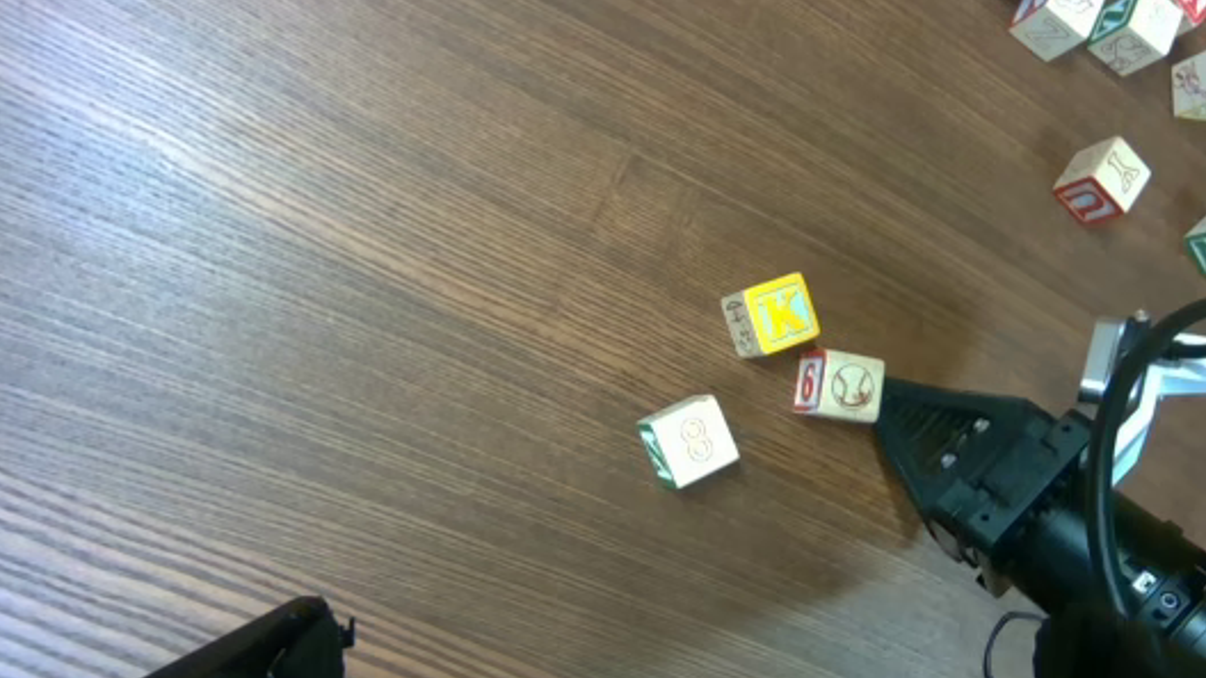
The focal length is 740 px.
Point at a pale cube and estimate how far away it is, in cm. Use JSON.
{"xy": [686, 432], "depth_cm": 30.6}
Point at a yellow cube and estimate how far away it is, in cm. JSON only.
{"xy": [773, 309], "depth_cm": 32.1}
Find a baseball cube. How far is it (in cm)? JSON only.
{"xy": [843, 377], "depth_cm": 33.1}
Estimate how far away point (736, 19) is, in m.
0.354
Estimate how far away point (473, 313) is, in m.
0.312
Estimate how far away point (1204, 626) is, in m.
0.247
